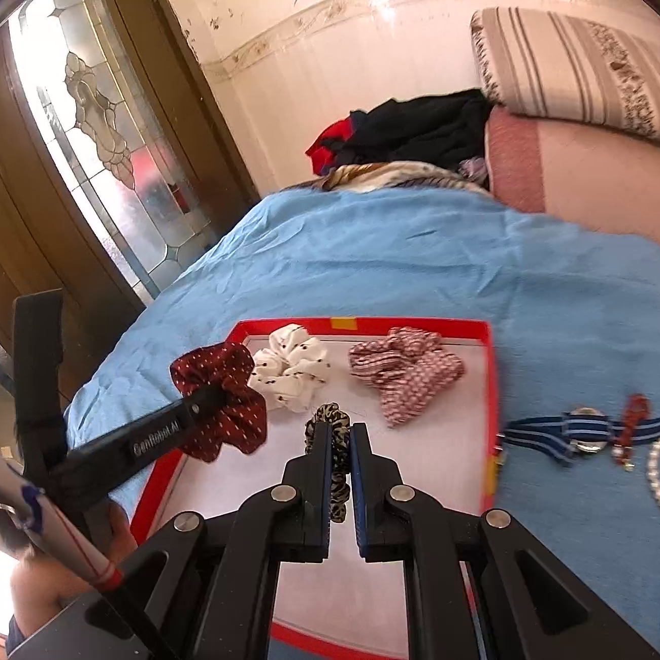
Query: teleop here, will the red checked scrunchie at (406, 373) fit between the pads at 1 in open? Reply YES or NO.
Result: NO
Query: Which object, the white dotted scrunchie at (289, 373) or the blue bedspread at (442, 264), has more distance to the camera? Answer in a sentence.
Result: That's the blue bedspread.
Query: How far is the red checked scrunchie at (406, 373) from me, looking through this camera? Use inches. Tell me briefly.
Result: Roughly 8.9 in.
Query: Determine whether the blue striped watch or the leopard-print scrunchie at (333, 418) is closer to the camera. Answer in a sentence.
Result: The closer one is the leopard-print scrunchie.
